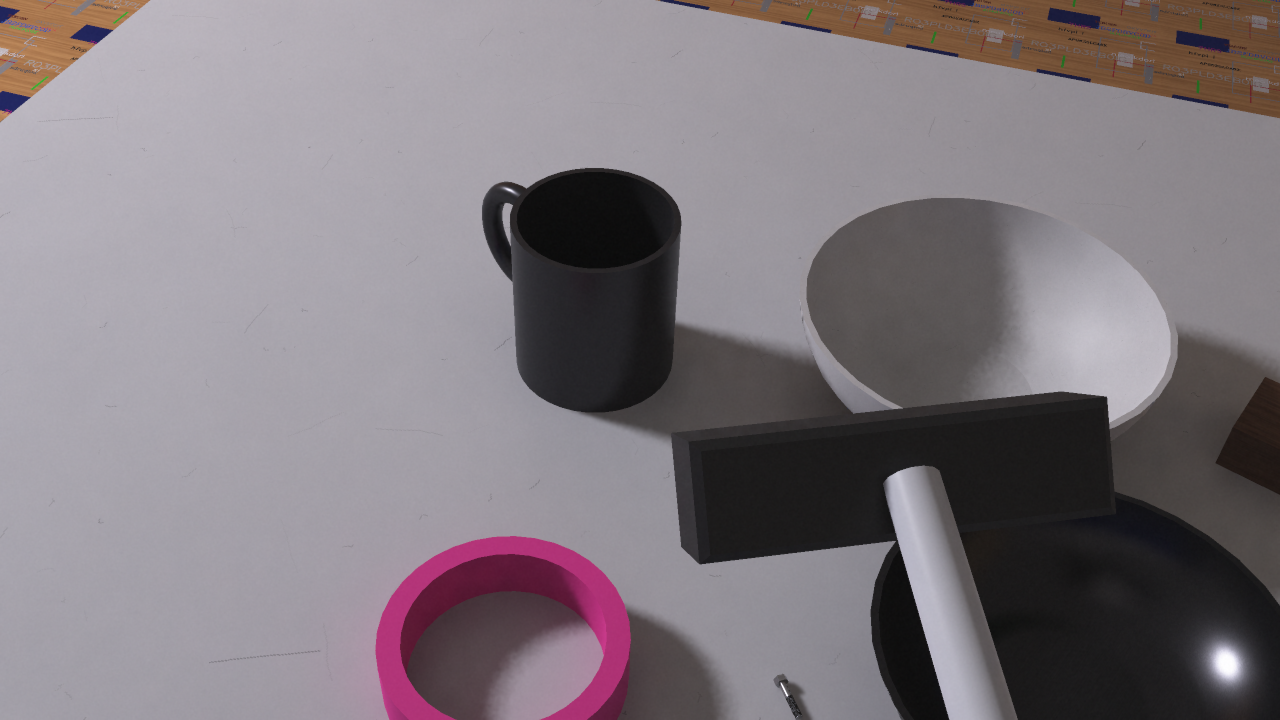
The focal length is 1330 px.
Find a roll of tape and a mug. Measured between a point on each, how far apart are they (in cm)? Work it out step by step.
Roll of tape: pixel (504, 574), depth: about 52.8 cm
Mug: pixel (587, 312), depth: about 56.7 cm
Difference across the image: about 11.0 cm
Depth difference = 56.7 - 52.8 = 3.9 cm
Straight-line distance = sqrt(difference across the image^2 + depth difference^2) = sqrt(11.0^2 + 3.9^2) = 11.7 cm
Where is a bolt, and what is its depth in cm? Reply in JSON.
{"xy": [788, 695], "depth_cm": 50.0}
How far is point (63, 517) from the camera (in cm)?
55.6
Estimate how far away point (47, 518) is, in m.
0.556
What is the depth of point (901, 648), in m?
0.497
